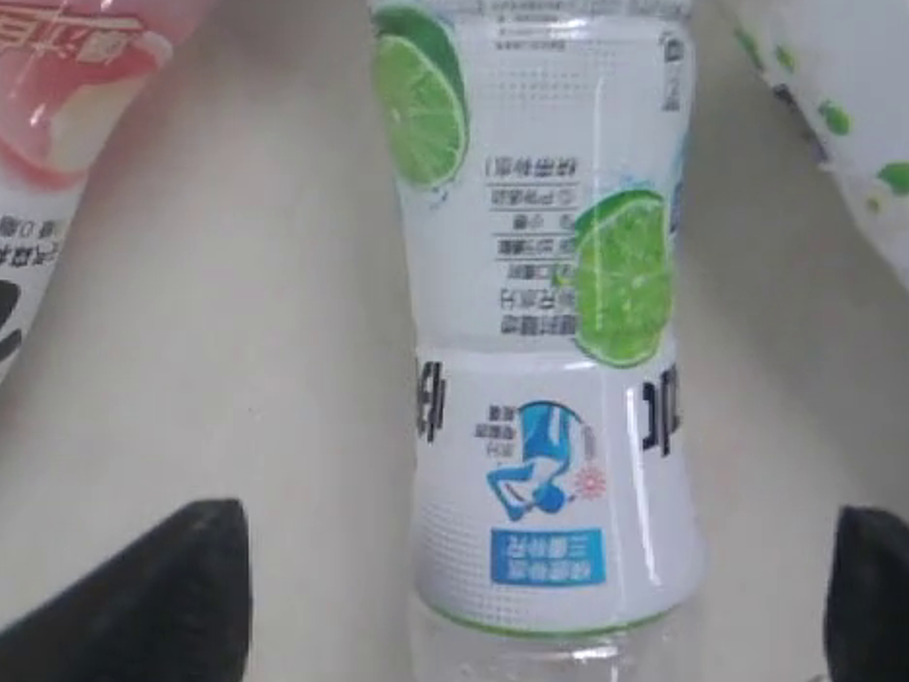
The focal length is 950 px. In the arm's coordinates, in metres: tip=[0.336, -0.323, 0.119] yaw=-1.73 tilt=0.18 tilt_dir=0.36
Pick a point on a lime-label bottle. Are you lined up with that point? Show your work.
Lime-label bottle: pixel (544, 383)
Spot straight below the gripper: (580, 406)
Error right in the image ≈ -0.007 m
Error up in the image ≈ 0.005 m
Image right, in the arm's axes = (cos(yaw), sin(yaw)) = (cos(-1.73), sin(-1.73)) = (-0.159, -0.987)
Image up, in the arm's axes = (-sin(yaw), cos(yaw)) = (0.987, -0.159)
Move = error right × image right + error up × image up = -0.007 × (-0.159, -0.987) + 0.005 × (0.987, -0.159) = (0.006, 0.006) m
New position = tip + move = (0.336, -0.323) + (0.006, 0.006) = (0.342, -0.317) m
Length of the move = √(0.006² + 0.006²) = 0.008 m
Lined up (within 0.02 m)? 0.008 < 0.02, so yes
